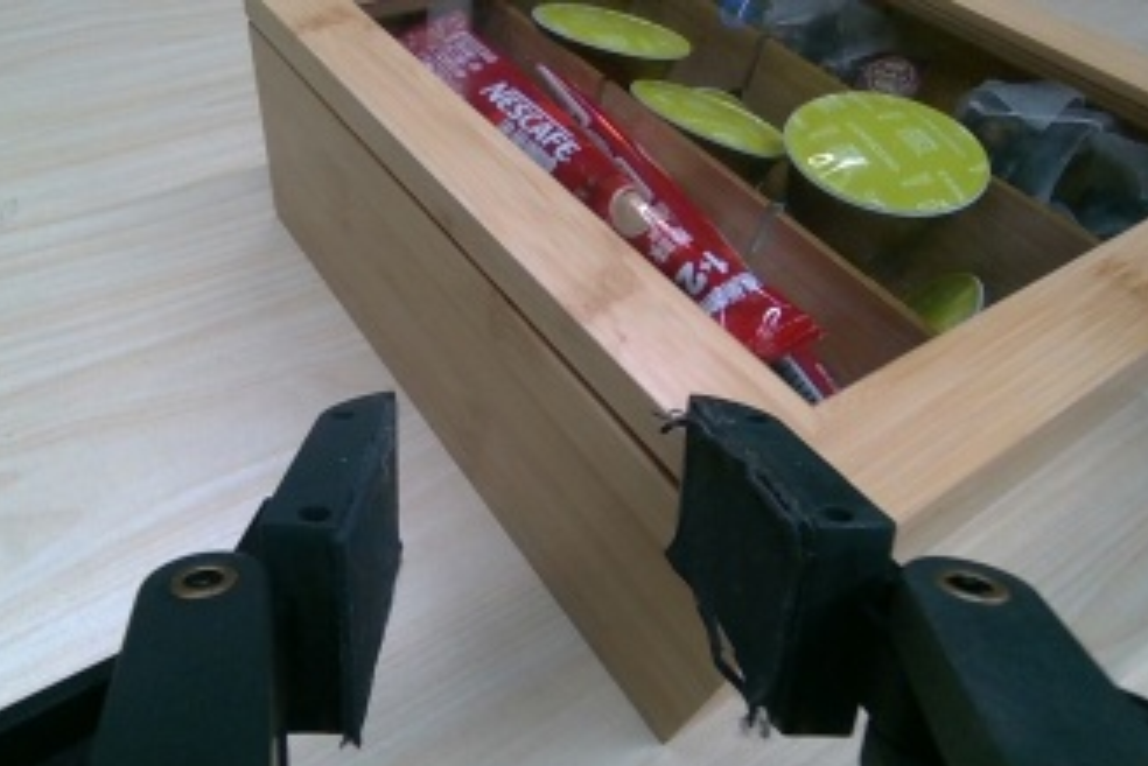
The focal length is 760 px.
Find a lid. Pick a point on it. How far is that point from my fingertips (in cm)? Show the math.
Where the fingertips would meet: at (544, 470), depth ≈ 11.4 cm
Lid: at (883, 152), depth ≈ 20.2 cm
Forward = object depth - fingertip depth = 20.2 - 11.4 = 8.8 cm
Right of the fingertips ≈ 9.8 cm
Down from the fingertips ≈ -7.9 cm
Distance = √(forward² + right² + down²) = √(8.8² + 9.8² + (-7.9)²) = 15.4 cm
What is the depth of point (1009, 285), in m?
0.205
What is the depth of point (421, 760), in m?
0.174
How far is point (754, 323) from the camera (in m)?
0.164
